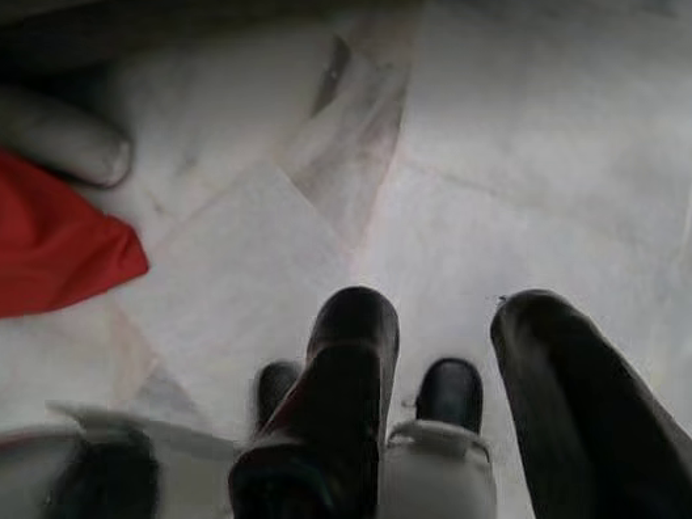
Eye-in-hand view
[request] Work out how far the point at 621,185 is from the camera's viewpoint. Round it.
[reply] 57 cm.
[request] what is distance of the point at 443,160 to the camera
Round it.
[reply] 62 cm.
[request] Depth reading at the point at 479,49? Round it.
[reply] 61 cm.
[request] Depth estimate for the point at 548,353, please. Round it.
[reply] 8 cm.
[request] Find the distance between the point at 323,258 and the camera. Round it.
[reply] 65 cm.
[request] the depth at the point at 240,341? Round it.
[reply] 67 cm.
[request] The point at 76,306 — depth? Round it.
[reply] 74 cm.
